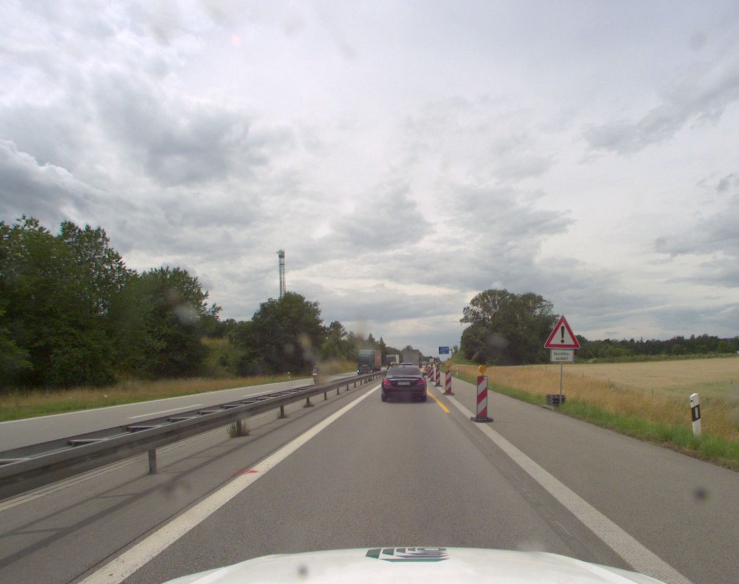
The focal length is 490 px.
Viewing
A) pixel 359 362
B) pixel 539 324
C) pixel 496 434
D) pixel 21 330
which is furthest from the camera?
pixel 359 362

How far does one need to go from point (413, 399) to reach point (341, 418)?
7.70 m

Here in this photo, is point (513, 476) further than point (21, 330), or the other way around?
point (21, 330)

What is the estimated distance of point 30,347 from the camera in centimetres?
4028

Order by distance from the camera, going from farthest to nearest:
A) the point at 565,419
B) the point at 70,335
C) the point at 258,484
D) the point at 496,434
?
the point at 70,335
the point at 565,419
the point at 496,434
the point at 258,484

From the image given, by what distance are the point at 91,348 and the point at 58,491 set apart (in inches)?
1621

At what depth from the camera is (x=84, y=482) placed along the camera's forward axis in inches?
299

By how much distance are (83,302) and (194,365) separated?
2102cm

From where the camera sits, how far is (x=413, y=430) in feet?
36.0

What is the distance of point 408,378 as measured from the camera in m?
18.1

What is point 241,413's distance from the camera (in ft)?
35.8

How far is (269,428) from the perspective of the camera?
41.0 ft

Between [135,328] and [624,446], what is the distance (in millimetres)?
53680

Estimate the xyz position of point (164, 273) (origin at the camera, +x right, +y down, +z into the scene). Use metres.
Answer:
(-26.85, -2.14, 67.78)

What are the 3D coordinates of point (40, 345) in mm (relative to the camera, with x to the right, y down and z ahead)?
(-25796, 4365, 40292)

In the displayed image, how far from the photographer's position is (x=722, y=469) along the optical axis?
6284mm

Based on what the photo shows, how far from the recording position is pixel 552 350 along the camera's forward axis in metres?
15.2

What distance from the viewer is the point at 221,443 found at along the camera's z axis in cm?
1049

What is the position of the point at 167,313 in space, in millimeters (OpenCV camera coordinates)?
(-24840, 2944, 62969)

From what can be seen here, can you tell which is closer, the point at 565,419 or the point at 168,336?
the point at 565,419

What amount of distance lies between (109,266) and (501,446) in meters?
49.5

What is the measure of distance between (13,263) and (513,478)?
1955 inches

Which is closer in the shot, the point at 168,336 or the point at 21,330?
the point at 21,330
